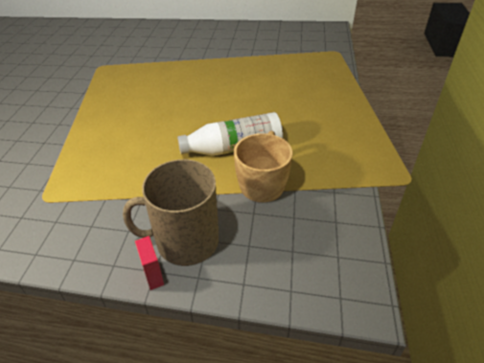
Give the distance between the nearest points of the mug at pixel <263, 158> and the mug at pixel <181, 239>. ~57 millimetres
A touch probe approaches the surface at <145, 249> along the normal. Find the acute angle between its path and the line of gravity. ~0°
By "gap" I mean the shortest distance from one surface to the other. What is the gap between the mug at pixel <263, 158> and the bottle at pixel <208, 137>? ~11 millimetres
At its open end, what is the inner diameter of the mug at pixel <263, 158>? ~74 millimetres
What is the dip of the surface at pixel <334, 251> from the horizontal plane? ~0°
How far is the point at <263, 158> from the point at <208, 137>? ~90 millimetres
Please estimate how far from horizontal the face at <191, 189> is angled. ~89°
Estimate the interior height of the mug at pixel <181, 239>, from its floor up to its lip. ~102 millimetres
